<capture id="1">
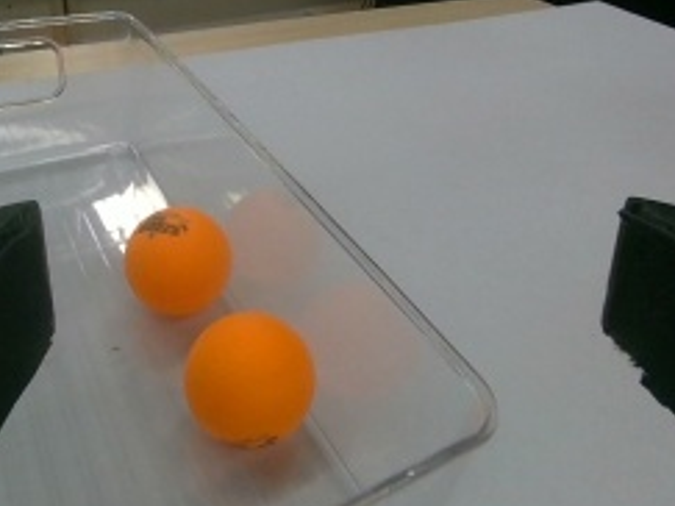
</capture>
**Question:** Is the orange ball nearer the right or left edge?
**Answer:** left

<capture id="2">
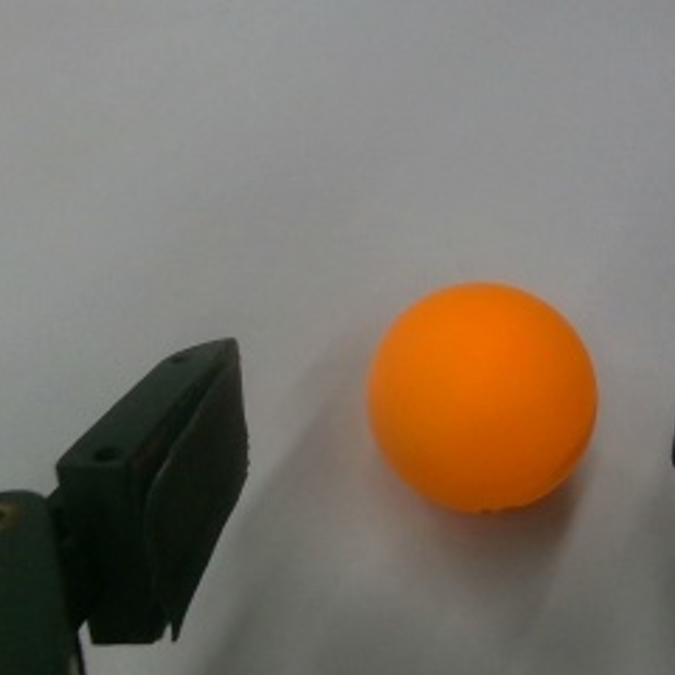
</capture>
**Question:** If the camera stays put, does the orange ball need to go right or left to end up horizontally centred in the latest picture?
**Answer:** left

